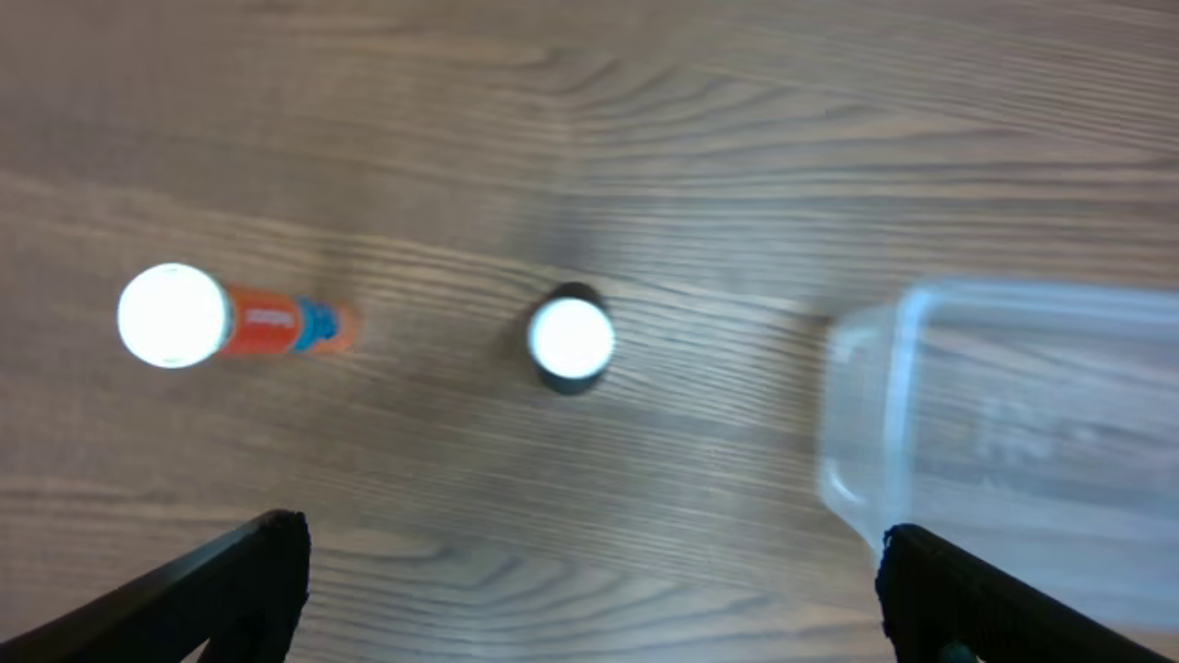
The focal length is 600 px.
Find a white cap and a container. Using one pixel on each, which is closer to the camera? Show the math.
White cap: pixel (174, 304), depth ≈ 19.3 cm
Container: pixel (1001, 435), depth ≈ 33.3 cm
Depths: 19.3 < 33.3
Answer: white cap
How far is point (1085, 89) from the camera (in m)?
0.34
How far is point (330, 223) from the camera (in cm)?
33.1
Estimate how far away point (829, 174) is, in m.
0.34
